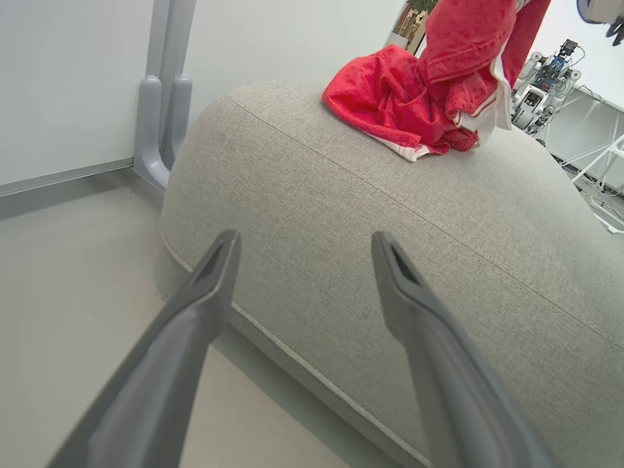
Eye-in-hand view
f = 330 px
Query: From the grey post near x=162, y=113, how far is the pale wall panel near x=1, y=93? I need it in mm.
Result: 257 millimeters.
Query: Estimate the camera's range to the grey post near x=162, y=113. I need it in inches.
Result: 23.4 inches.
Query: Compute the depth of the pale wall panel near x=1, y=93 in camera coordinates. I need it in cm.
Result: 36.6 centimeters.
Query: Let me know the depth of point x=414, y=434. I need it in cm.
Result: 33.8 centimeters.
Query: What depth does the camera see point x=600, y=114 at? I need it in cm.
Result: 317.4 centimeters.
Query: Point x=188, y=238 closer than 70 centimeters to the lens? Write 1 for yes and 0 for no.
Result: 1
